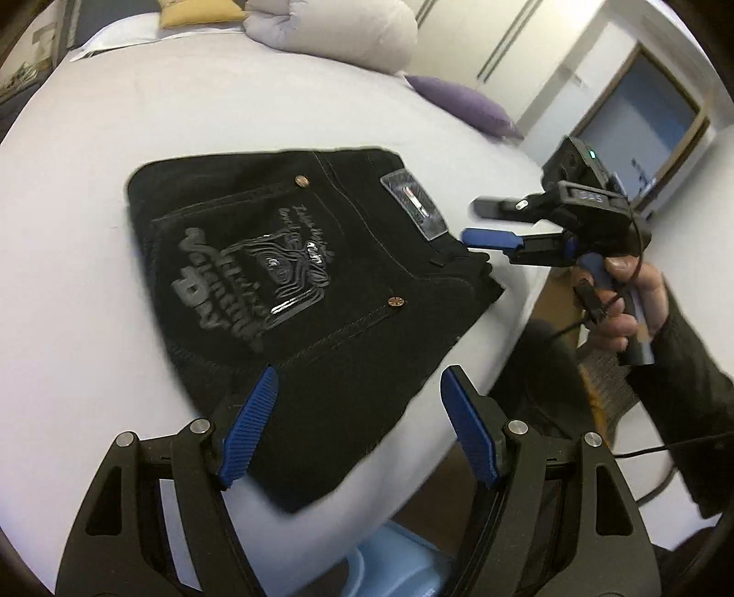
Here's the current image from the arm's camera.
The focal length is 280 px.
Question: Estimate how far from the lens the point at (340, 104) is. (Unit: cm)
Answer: Approximately 45.1cm.

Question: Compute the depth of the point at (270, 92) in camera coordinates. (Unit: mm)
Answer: It's about 382mm away.

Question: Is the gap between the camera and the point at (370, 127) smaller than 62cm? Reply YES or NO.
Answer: YES

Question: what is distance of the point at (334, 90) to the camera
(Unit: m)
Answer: I'd say 0.509m.

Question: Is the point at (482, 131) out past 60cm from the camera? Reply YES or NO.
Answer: YES

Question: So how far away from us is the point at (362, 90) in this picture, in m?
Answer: About 0.595m from the camera.

